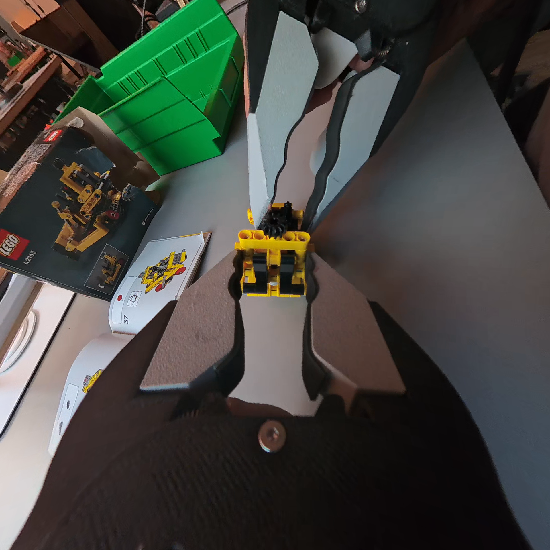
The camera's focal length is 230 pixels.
farther-by the open instruction booklet near (x=157, y=276) vs the black gear near (x=272, y=227) - 4.8 in
the surface at (x=312, y=471) depth value - 1.8 in
camera range to the grey table near (x=431, y=253) - 6.2 in
the lego box near (x=68, y=214) distance from lens - 9.1 in
the surface at (x=265, y=236) depth - 5.1 in
which farther the surface at (x=258, y=279) vs the surface at (x=145, y=256) - the surface at (x=145, y=256)
